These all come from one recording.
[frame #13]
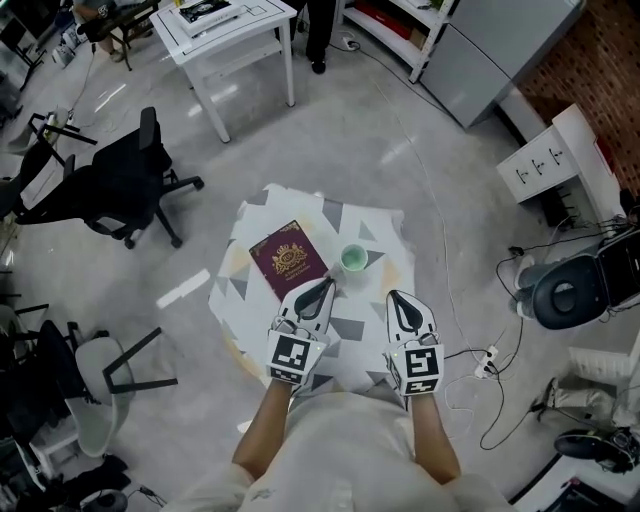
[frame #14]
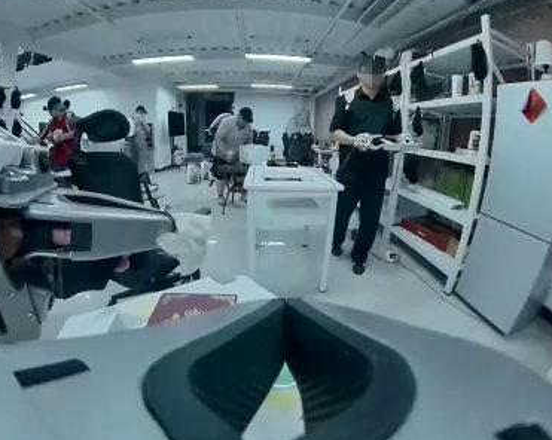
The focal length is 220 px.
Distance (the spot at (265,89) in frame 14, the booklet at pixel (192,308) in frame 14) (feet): 17.3
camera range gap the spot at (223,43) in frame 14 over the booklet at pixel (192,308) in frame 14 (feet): 10.1
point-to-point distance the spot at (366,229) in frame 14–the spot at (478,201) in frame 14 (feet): 2.8
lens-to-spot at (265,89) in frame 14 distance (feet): 15.2
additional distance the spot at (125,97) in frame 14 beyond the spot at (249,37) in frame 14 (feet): 3.5
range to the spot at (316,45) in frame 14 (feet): 11.4
